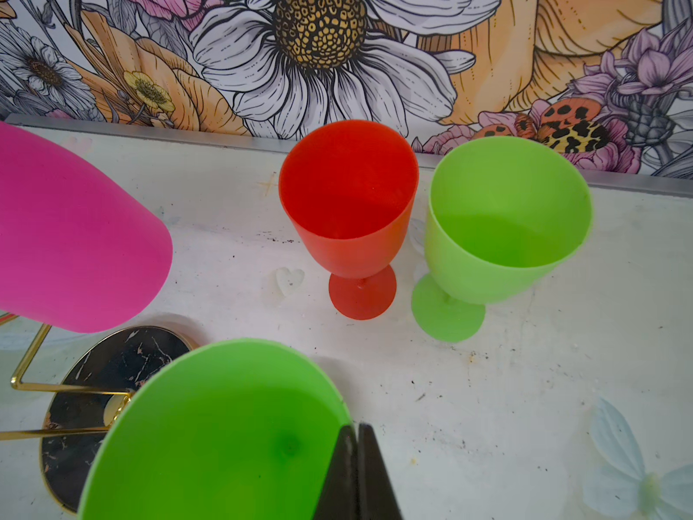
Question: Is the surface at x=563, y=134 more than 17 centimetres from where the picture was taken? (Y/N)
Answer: Y

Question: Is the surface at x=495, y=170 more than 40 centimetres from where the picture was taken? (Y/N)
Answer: N

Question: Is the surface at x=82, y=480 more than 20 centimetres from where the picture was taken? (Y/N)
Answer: Y

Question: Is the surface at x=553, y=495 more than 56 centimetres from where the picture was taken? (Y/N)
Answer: N

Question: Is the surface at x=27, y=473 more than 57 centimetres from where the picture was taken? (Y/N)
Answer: N

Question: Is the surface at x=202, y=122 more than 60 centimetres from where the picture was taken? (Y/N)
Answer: N

